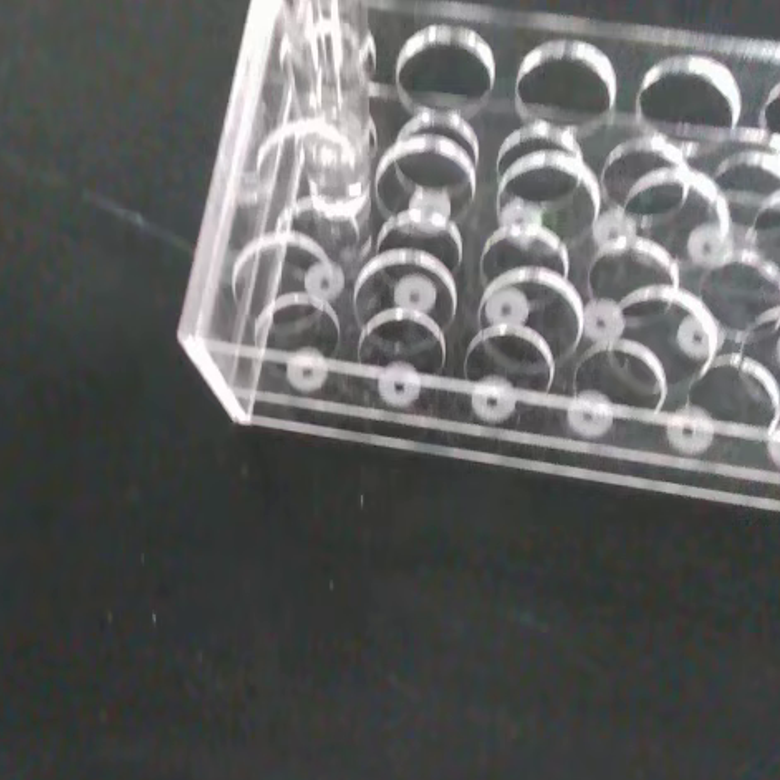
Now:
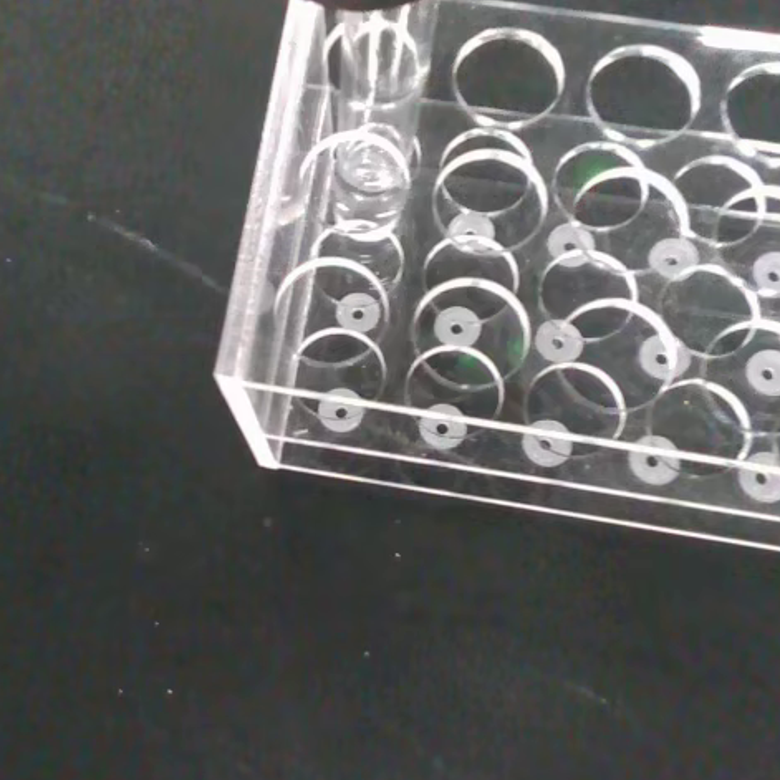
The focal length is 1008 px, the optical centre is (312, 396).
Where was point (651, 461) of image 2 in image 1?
[587, 414]
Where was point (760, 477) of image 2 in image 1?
[687, 431]
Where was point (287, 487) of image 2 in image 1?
[260, 441]
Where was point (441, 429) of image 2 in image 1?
[398, 388]
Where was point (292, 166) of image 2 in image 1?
[253, 149]
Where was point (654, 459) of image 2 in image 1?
[590, 413]
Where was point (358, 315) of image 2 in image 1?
[324, 284]
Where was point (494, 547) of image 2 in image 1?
[447, 492]
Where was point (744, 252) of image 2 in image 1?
[678, 225]
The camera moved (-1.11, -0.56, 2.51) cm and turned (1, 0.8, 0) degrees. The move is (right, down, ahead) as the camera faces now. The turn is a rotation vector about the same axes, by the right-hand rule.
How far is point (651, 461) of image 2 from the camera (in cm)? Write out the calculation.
In image 1: (587, 414)
Lens distortion: small
Without the rotation = (587, 414) rotated by (-1, -0.8, 0) degrees = (572, 432)
Shift in x = 572 - 651 = -79 px
Pixels from centre = 572 - 312 = 260 px
Depth = (focal length · move right - pixels from centre · move ahead) / shift = (1008 · (-1.11) - 260 · 2.51) / (-79) = (-1118.88 - 652.6) / (-79) = -1771.48 / (-79) = 22.4 cm
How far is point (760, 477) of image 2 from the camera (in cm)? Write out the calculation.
In image 1: (687, 431)
Lens distortion: small
Without the rotation = (687, 431) rotated by (-1, -0.8, 0) degrees = (671, 448)
Shift in x = 671 - 760 = -89 px
Pixels from centre = 671 - 312 = 359 px
Depth = (focal length · move right - pixels from centre · move ahead) / shift = (1008 · (-1.11) - 359 · 2.51) / (-89) = (-1118.88 - 901.09) / (-89) = -2019.97 / (-89) = 22.7 cm
